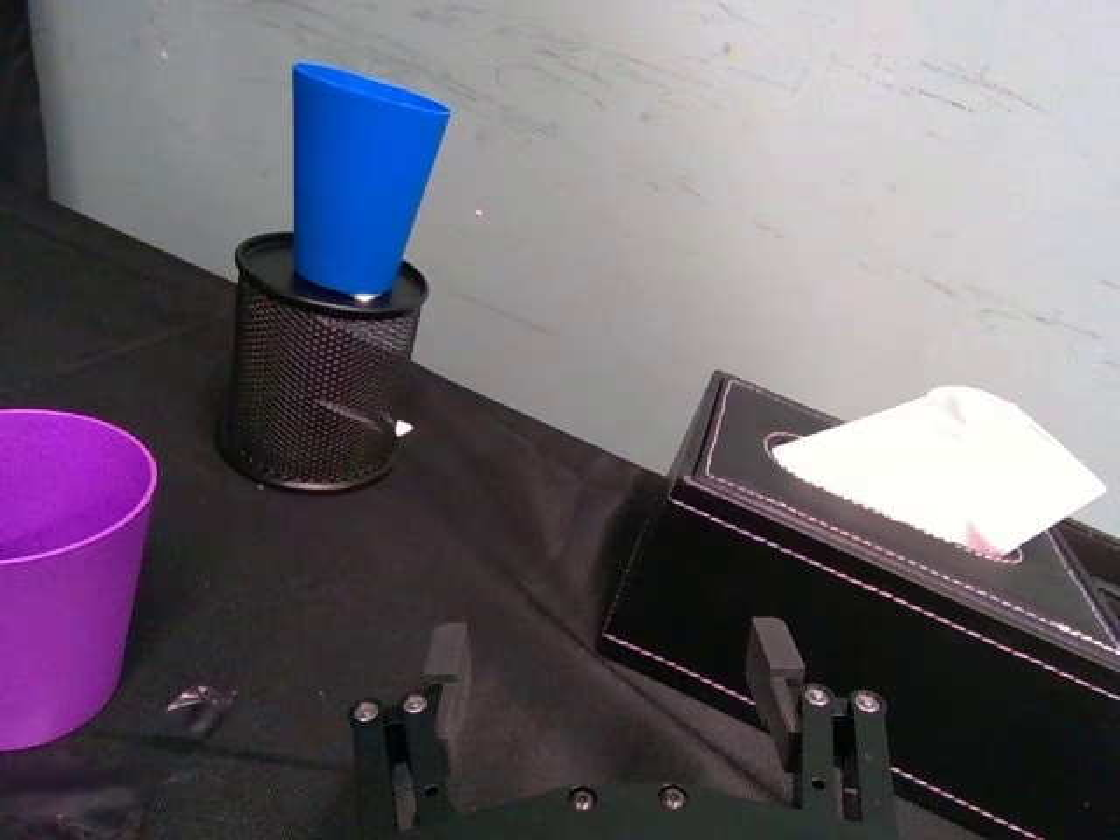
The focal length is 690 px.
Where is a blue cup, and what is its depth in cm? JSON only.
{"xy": [368, 132], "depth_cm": 25.9}
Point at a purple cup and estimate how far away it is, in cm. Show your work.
Pixel: (76, 473)
Endpoints: (78, 415), (78, 727)
Span in pixels = 727 - 415 = 312 px
True span ≈ 9.1 cm
Depth = focal length × true span / span in pixels = 690 × 9.1 / 312 = 20.1 cm
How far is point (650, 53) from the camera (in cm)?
59.3
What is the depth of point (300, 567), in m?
0.282
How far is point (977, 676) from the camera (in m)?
0.250
